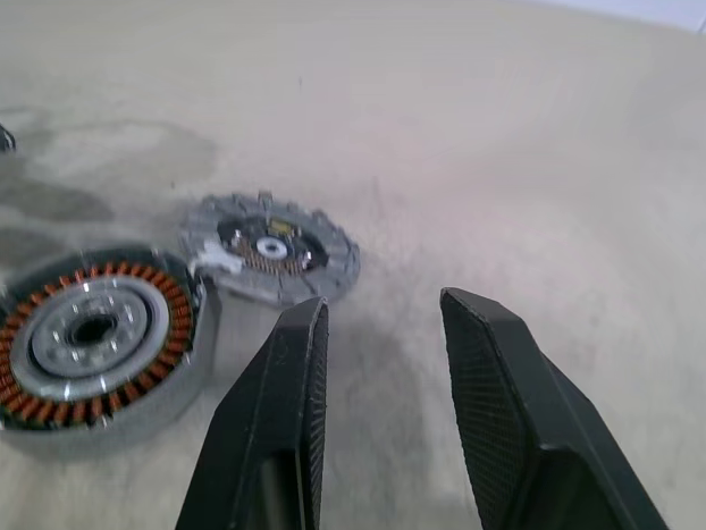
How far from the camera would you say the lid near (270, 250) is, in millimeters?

About 200 millimeters.

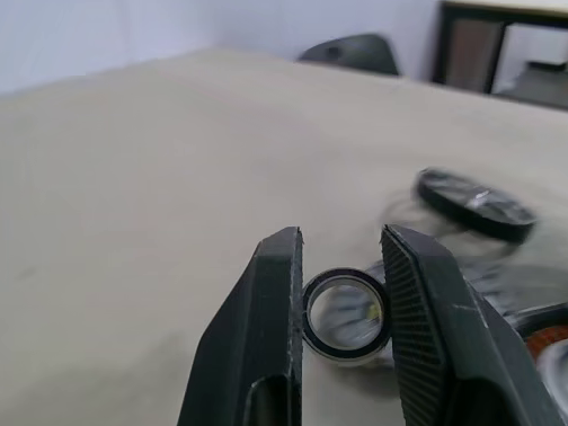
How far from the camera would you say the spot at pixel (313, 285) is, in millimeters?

About 103 millimeters.

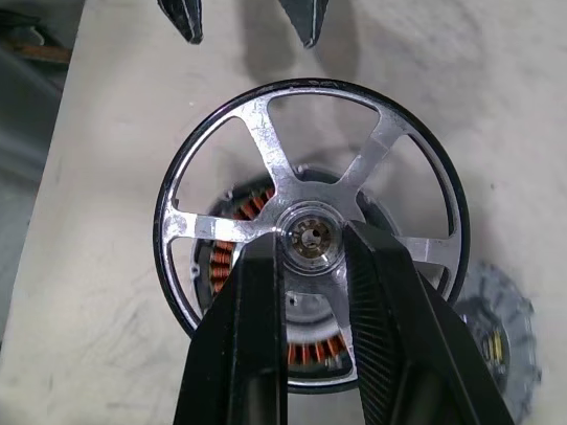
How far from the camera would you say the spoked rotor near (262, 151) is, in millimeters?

About 107 millimeters.

